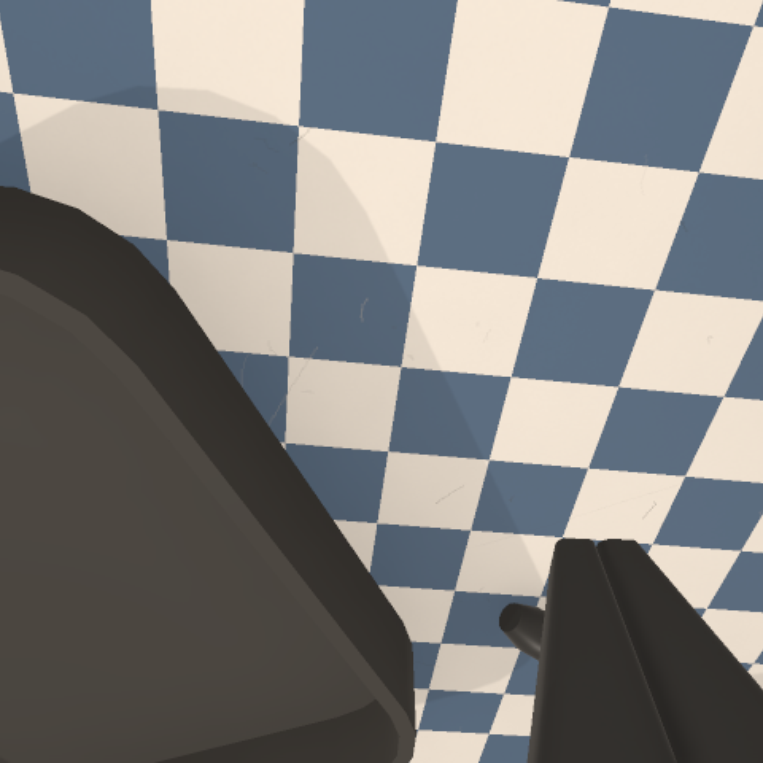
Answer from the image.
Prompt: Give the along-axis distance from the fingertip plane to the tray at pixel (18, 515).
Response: About 3.7 cm.

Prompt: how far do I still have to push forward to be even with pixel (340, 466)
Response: About 4.1 cm.

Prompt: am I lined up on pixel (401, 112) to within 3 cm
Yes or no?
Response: No.

